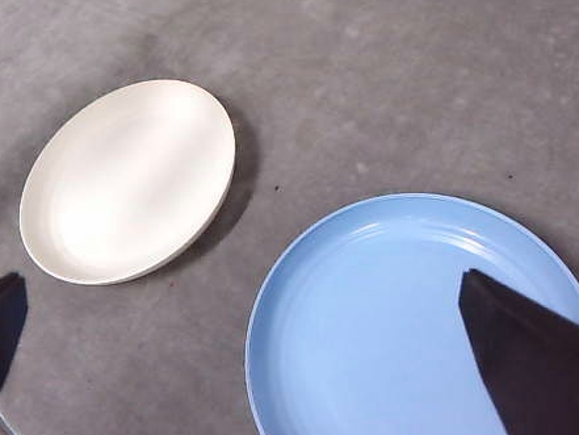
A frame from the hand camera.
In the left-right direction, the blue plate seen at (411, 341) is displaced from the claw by 10.3 cm right.
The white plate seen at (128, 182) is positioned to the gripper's left.
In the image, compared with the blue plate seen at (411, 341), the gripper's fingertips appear higher.
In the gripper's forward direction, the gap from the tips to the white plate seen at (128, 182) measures 36.8 cm.
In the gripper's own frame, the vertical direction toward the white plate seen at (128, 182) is down.
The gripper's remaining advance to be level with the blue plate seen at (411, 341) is 19.1 cm.
